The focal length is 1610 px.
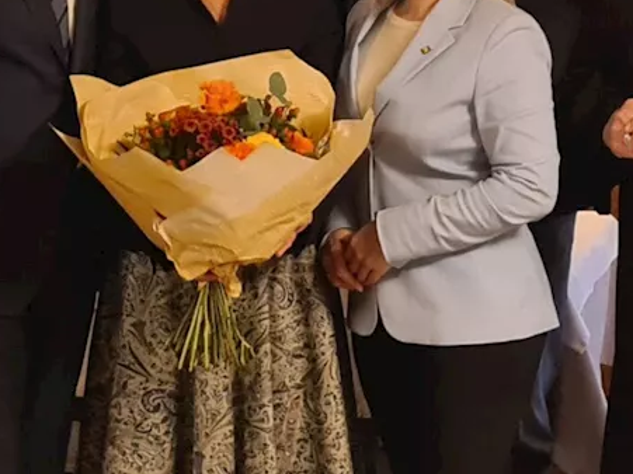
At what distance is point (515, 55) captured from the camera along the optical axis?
2.48m

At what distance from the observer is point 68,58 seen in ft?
8.42

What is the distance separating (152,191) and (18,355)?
446 millimetres

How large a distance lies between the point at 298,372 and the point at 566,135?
0.59m

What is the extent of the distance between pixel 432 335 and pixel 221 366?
13.4 inches

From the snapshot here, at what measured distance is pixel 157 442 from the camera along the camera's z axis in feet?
8.60

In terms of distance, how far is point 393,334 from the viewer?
2537mm

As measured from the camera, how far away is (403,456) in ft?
8.64

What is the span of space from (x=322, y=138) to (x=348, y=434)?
506 mm

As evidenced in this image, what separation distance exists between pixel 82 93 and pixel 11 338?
440 mm

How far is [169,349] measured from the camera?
2594 mm

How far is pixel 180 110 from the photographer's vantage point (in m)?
2.39

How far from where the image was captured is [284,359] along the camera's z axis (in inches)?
102

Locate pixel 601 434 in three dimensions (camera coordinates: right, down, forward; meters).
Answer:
(0.55, 0.38, 3.15)

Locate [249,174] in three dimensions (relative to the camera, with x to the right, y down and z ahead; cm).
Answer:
(-10, -9, 232)

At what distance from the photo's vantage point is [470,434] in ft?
8.27

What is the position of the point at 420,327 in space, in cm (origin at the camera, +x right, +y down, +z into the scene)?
(16, 14, 251)

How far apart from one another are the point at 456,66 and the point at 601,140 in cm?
30
